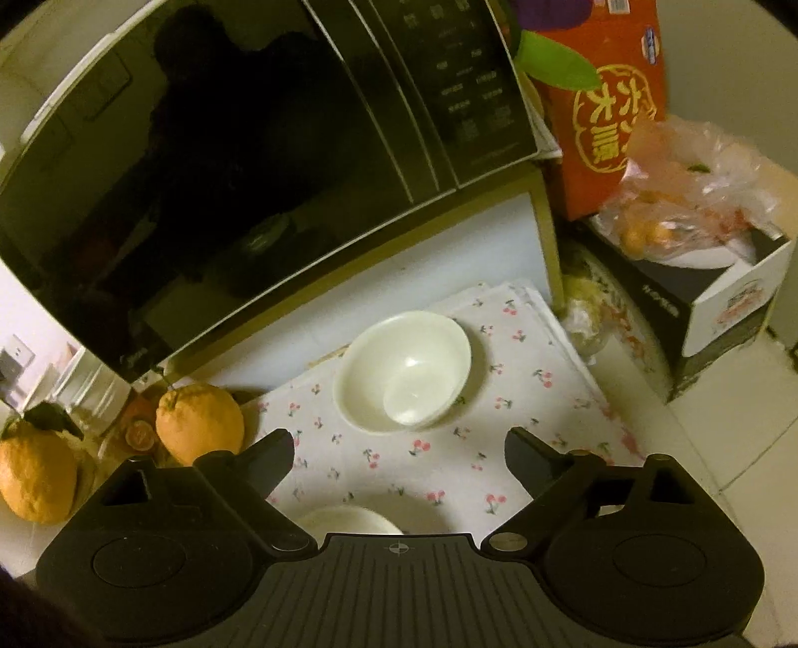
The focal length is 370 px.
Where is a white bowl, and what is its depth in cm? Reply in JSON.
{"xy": [403, 372], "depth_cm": 34.0}
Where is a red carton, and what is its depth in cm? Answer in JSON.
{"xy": [633, 73], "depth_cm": 31.5}
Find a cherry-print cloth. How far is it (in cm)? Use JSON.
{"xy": [442, 478], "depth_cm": 26.4}
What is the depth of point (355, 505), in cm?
27.7
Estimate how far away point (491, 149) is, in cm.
24.7
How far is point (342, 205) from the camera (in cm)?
25.3
